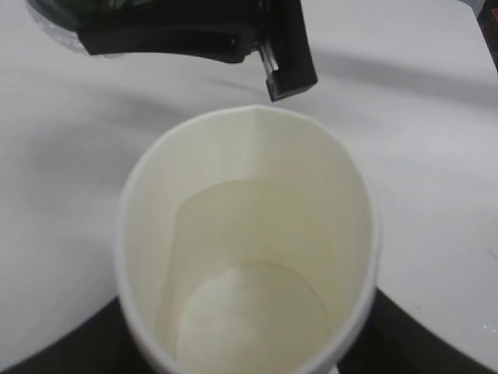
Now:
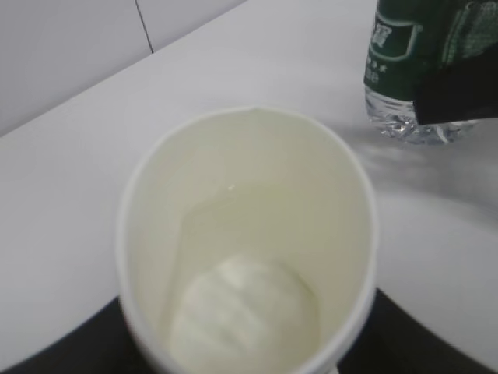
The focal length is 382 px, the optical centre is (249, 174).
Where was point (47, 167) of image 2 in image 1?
out of view
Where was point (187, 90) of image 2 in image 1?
out of view
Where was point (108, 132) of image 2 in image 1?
out of view
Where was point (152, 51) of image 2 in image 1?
out of view
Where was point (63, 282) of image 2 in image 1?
out of view
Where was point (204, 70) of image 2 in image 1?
out of view
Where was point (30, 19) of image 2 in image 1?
out of view
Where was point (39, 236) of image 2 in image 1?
out of view
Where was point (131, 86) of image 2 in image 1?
out of view
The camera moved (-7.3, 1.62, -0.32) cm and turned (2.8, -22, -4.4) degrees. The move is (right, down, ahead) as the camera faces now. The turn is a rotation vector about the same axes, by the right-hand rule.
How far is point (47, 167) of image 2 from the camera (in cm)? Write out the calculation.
Match in image 1: out of view, so can't triangulate
Estimated depth: about 31.4 cm
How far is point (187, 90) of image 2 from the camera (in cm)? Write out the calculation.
Match in image 1: out of view, so can't triangulate
Estimated depth: about 39.2 cm
